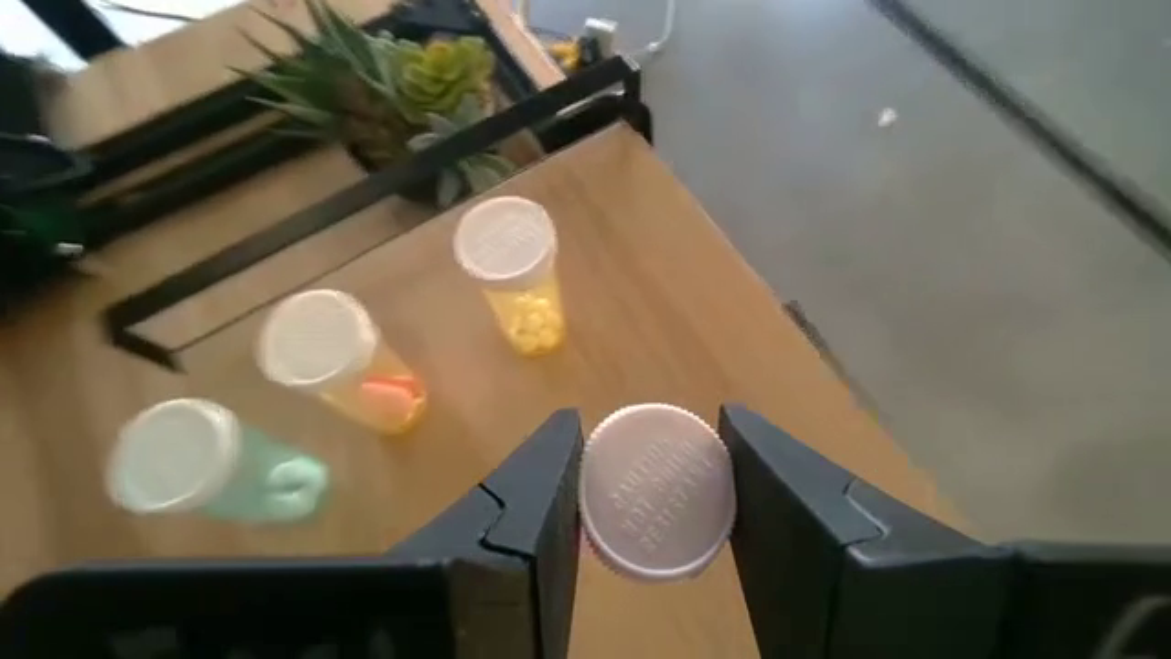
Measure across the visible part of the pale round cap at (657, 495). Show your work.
Actual size ≈ 2.7 cm
Edges: (657, 403), (657, 581)
Size in pixels = 581 − 403 = 178 px
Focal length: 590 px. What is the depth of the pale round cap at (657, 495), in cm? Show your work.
Distance from the camera = focal length × actual size ÷ size in pixels = 590 × 2.7 ÷ 178 = 8.9 cm
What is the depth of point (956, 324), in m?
1.257
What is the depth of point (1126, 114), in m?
1.467
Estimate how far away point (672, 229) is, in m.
0.227
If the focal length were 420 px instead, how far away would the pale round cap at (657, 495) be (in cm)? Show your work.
Distance from the camera = focal length × actual size ÷ size in pixels = 420 × 2.7 ÷ 178 = 6.4 cm
